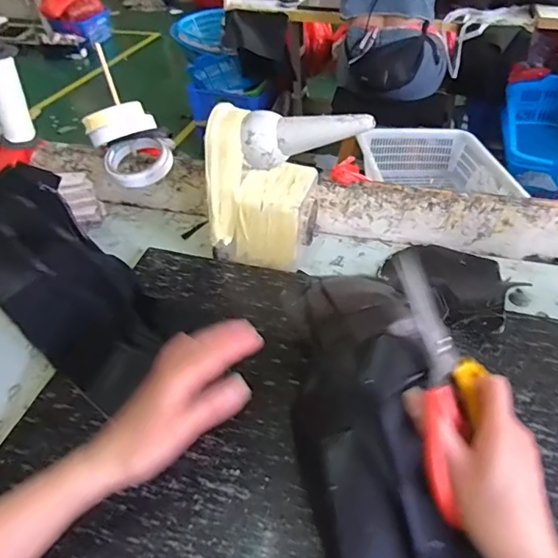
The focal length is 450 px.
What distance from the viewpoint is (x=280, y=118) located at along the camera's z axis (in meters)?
0.518

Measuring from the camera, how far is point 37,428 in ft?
1.579

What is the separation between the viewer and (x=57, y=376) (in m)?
0.517

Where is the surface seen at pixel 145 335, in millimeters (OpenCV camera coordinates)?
(-148, 60, 537)

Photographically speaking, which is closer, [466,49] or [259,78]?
[466,49]

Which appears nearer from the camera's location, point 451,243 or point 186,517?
point 186,517

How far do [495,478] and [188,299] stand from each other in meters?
0.386

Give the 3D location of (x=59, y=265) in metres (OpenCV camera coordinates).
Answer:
(-0.242, -0.020, 0.533)

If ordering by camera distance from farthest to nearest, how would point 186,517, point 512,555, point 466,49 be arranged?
point 466,49
point 186,517
point 512,555

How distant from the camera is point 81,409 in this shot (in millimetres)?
492

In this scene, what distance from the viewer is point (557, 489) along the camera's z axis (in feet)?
1.306

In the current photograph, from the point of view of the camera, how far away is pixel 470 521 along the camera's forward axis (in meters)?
0.301

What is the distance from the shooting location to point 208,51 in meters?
2.118

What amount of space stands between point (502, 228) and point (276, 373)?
37.2 centimetres

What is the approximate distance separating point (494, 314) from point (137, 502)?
15.88 inches

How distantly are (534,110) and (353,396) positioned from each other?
6.259 feet

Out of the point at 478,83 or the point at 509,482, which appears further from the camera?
the point at 478,83

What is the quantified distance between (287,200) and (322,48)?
79.38 inches

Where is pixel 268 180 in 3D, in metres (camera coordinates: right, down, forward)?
(-0.011, -0.130, 0.581)

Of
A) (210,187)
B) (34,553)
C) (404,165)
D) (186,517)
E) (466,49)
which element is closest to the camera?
(34,553)

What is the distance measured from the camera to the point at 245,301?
0.573 m

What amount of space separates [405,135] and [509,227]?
757 mm

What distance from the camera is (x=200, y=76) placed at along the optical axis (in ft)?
7.395
